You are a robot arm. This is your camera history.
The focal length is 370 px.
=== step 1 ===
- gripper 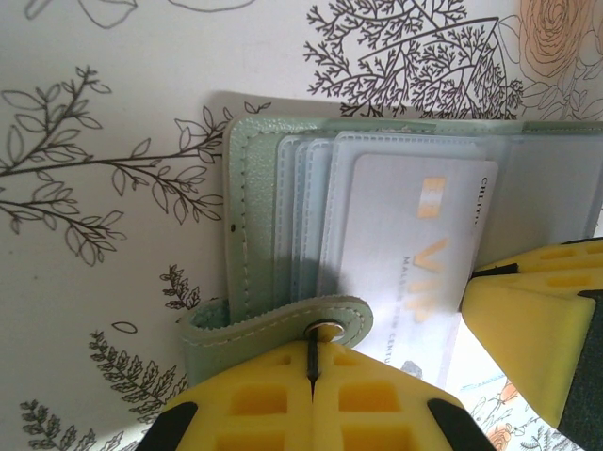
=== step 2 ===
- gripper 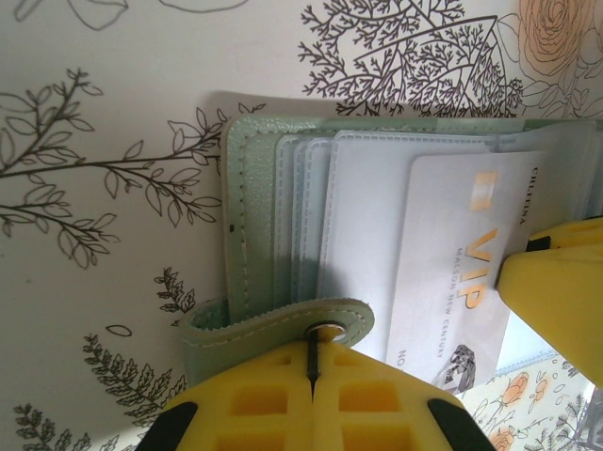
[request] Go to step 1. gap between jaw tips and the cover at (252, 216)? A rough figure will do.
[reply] 41 millimetres in a straight line.
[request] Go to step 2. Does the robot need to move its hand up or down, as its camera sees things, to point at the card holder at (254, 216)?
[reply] Up in the wrist-cam view.
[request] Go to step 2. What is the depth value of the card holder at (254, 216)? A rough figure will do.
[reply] That's 79 millimetres.
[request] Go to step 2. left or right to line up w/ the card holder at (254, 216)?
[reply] Left, as far as I can tell.
